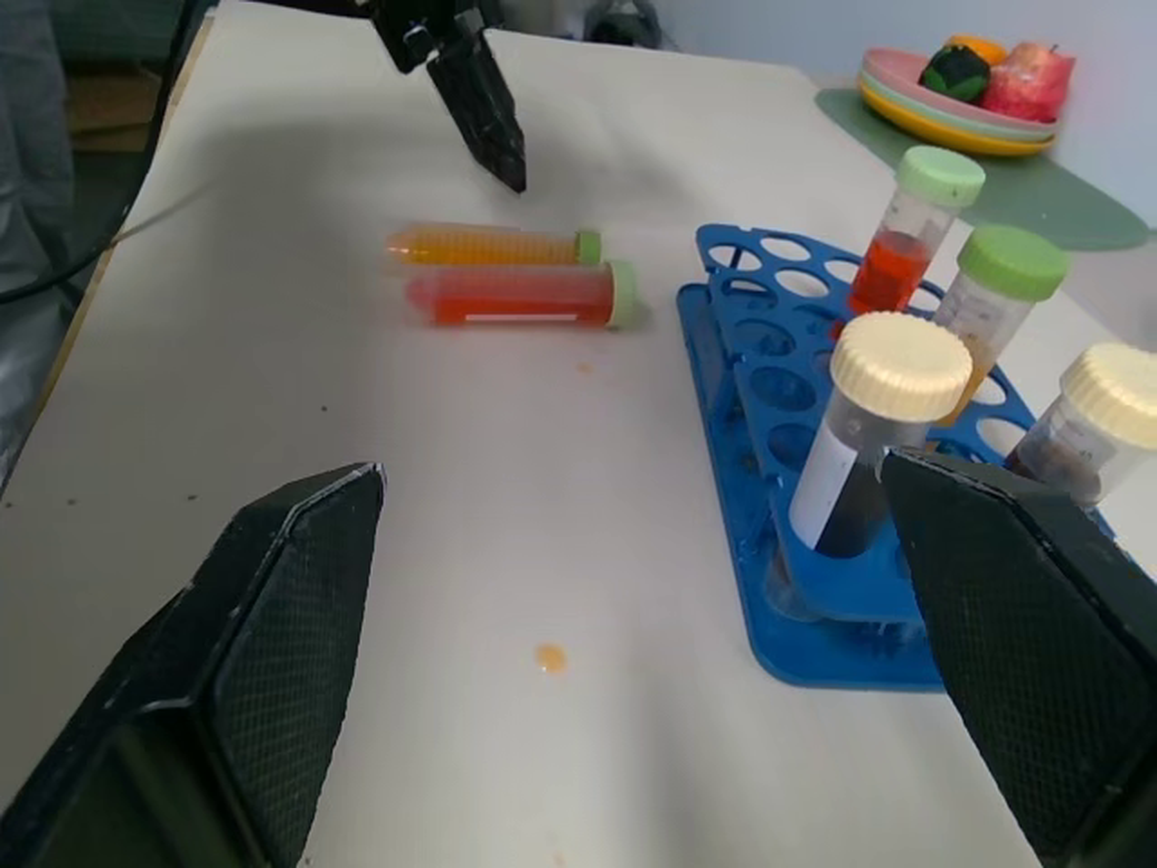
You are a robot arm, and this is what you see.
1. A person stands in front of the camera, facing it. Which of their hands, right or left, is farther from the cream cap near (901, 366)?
right
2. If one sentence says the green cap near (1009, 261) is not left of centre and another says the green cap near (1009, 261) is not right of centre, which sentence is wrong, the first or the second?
the second
